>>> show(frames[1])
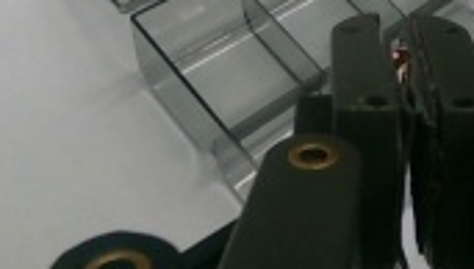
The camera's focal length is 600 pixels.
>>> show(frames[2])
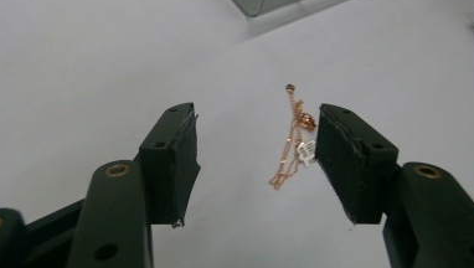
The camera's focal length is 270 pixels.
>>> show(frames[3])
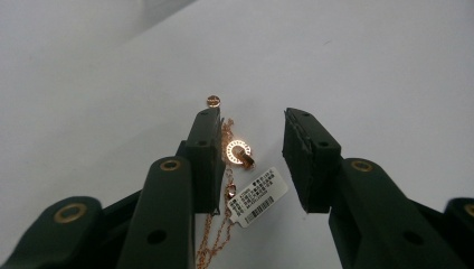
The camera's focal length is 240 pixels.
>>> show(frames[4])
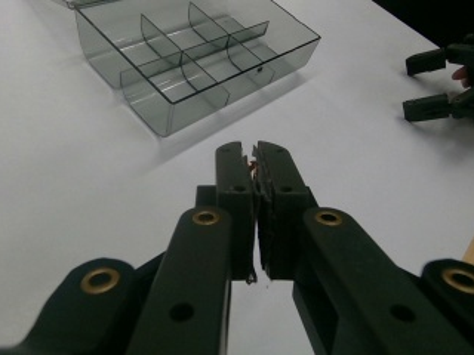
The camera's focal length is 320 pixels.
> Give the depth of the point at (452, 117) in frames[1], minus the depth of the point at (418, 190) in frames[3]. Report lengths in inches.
-2.3 in
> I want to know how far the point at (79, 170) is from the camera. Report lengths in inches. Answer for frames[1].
approximately 10.9 in
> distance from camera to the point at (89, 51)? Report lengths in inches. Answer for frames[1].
approximately 12.1 in
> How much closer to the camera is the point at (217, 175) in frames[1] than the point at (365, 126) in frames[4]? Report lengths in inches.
1.7 in
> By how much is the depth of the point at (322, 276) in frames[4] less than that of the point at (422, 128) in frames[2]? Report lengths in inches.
6.1 in
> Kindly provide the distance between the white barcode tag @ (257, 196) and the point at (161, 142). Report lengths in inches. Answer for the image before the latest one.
approximately 2.1 in
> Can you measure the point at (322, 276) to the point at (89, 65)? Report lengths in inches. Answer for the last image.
approximately 10.9 in
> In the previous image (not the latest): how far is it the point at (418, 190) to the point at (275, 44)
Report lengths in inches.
approximately 4.8 in
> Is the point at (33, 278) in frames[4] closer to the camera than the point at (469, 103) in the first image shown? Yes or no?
no
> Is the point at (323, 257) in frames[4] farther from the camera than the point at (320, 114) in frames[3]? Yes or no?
no
